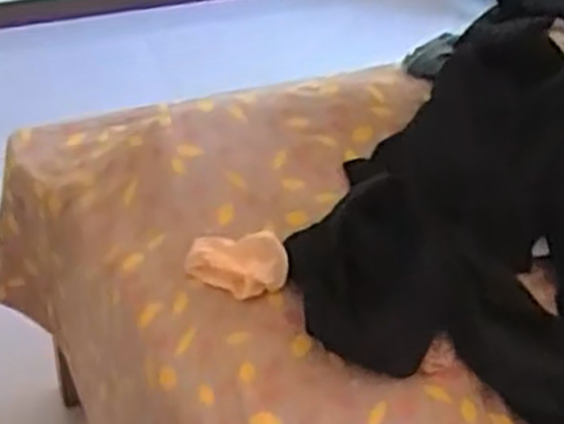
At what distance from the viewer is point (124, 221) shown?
3.067 ft

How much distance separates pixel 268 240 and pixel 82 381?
0.36m

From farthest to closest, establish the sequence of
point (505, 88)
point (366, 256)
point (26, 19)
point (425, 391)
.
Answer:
point (26, 19) > point (505, 88) > point (366, 256) > point (425, 391)

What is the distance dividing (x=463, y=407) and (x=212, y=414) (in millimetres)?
215

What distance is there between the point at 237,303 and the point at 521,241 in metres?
0.29

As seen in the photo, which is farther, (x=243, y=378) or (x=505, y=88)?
(x=505, y=88)

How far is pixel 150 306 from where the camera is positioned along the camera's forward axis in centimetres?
87.2

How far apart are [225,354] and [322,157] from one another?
0.28 metres

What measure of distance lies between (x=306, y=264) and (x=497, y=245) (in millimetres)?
189

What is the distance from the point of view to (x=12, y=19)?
211.6 cm

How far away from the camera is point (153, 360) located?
34.09 inches

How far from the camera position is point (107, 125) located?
1.10 metres

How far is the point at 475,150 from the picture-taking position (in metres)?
0.97

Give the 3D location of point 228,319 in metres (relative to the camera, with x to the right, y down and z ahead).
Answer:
(-0.051, 0.100, 0.859)

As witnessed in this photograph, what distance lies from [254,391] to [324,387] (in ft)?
0.20

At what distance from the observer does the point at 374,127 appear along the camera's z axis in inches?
40.96

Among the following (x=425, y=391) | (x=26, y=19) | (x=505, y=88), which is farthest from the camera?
(x=26, y=19)

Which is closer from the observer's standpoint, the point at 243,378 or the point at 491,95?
the point at 243,378

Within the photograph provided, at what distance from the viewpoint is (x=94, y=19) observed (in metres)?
2.18

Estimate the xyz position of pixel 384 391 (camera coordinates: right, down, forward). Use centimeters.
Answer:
(8.7, 15.4, 79.0)

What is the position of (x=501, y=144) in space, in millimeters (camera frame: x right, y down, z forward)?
(224, -68, 968)

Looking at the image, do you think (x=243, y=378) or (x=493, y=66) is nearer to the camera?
(x=243, y=378)

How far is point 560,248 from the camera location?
909 millimetres
